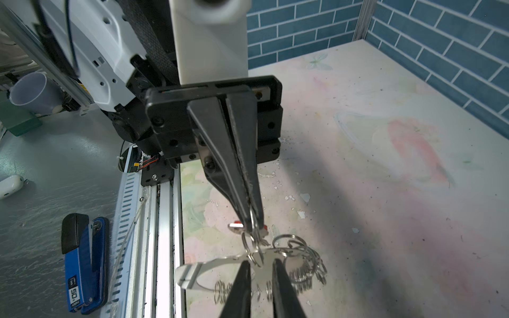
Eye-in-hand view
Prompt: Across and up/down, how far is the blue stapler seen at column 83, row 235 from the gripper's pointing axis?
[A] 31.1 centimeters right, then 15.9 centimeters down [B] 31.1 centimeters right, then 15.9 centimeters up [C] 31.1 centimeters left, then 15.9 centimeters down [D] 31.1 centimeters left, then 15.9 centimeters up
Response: C

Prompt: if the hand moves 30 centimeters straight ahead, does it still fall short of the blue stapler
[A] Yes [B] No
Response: B

